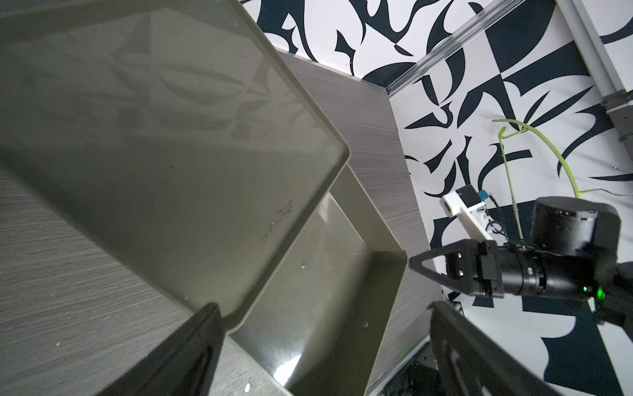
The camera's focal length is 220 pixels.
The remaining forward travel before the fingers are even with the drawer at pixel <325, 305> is 4.5 in.
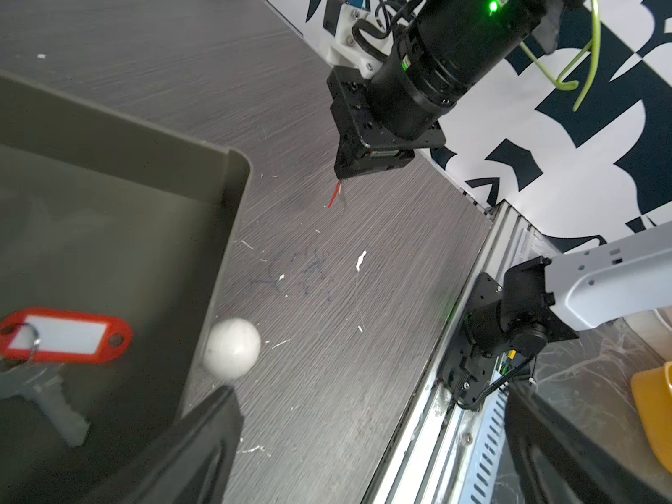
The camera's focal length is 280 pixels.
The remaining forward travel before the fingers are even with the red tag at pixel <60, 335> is 1.6 in.
